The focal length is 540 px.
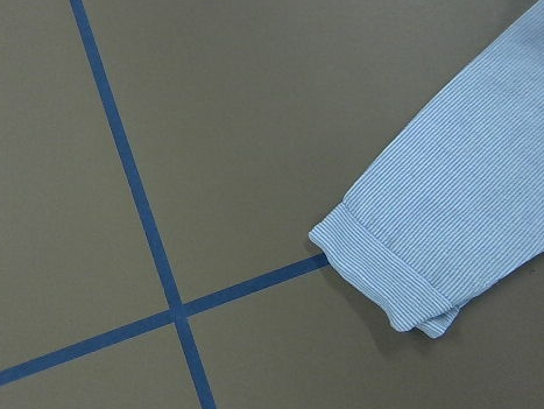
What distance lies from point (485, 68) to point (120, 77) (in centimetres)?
29.5

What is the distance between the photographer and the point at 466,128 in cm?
43.4

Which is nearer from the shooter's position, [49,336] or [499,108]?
[49,336]

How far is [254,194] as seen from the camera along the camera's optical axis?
42.1 cm

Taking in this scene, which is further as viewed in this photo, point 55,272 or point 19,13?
point 19,13

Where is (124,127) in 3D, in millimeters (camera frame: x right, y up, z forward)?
(-119, 62, 427)

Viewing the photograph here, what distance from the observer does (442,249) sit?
1.356 feet

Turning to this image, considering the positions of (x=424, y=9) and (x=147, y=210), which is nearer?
(x=147, y=210)

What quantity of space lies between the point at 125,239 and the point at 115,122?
0.095 m

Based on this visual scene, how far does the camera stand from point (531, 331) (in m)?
0.410

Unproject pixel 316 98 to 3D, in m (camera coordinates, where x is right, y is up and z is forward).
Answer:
(0.035, 0.085, 0.437)

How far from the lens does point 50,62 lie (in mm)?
435

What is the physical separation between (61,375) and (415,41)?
1.245 ft

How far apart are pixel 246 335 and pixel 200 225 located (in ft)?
0.291

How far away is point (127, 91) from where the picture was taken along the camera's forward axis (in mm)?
432

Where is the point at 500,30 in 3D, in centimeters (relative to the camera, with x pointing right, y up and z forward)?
(18.6, 14.2, 45.2)

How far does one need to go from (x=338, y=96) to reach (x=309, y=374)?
0.706 feet

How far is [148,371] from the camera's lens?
395mm

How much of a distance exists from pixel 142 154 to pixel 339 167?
15.6 centimetres

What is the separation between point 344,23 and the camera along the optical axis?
17.66 inches

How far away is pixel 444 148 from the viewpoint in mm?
430
